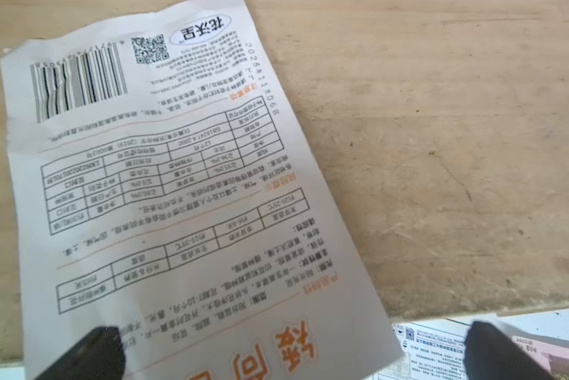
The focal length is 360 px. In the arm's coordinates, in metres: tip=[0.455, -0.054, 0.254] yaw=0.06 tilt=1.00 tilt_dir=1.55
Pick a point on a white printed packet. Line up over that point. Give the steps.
White printed packet: at (185, 239)
Going straight down, the gripper lands at: (283, 344)
Gap right in the picture ≈ -0.036 m
Gap up in the picture ≈ 0.031 m
Picture right, in the arm's axes = (cos(yaw), sin(yaw)) = (cos(0.06), sin(0.06)) = (0.998, 0.060)
Picture up, in the arm's axes = (-sin(yaw), cos(yaw)) = (-0.060, 0.998)
Move = gap right × picture right + gap up × picture up = -0.036 × (0.998, 0.060) + 0.031 × (-0.060, 0.998) = (-0.038, 0.029) m
Goal = tip + move = (0.455, -0.054) + (-0.038, 0.029) = (0.417, -0.025) m
Length of the move = √((-0.038)² + 0.029²) = 0.048 m
Lined up before moving (within 0.02 m)? 0.048 ≥ 0.02, so no
